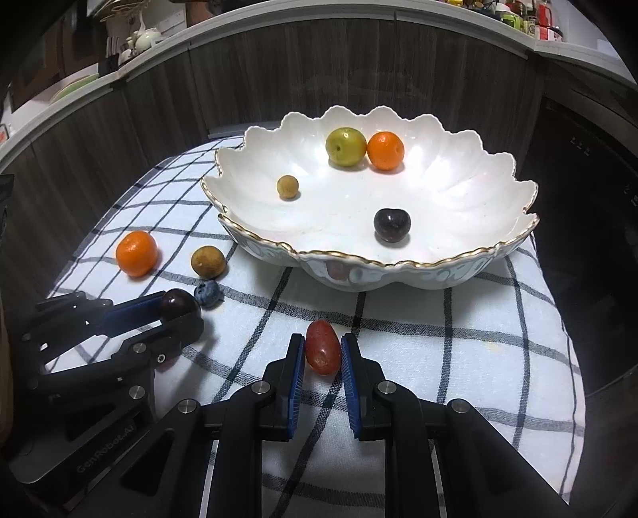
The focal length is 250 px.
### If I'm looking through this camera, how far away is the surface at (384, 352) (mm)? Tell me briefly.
About 136mm from the camera.

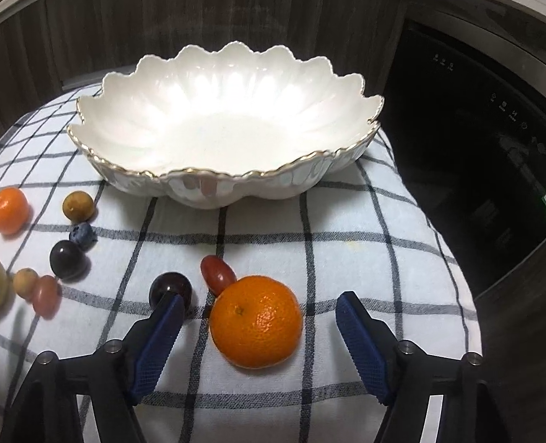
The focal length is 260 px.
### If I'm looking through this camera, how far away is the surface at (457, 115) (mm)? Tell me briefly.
About 382mm from the camera.

